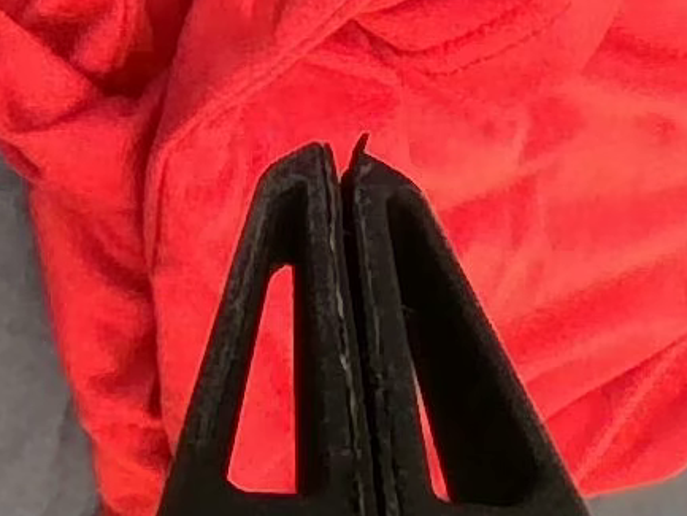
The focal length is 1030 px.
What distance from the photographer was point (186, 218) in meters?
0.207

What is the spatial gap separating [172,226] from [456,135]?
0.071 meters

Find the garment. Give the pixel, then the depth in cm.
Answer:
(657, 108), 27.0 cm

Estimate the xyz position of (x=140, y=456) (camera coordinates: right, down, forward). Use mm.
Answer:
(-49, 47, 244)

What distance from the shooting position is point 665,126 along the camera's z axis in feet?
0.900

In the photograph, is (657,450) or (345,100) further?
(657,450)

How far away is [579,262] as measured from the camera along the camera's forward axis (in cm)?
27.7

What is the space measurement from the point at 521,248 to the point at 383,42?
70 mm

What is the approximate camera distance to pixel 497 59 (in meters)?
0.234

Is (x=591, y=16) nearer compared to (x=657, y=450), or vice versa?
(x=591, y=16)

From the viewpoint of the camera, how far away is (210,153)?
0.676 feet

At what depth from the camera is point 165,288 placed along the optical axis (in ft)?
0.689

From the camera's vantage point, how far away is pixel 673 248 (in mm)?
292

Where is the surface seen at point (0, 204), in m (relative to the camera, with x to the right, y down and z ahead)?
(-0.079, -0.012, 0.232)

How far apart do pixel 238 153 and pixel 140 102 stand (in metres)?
0.024

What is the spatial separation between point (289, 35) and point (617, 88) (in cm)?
10.7

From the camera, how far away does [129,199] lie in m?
0.214
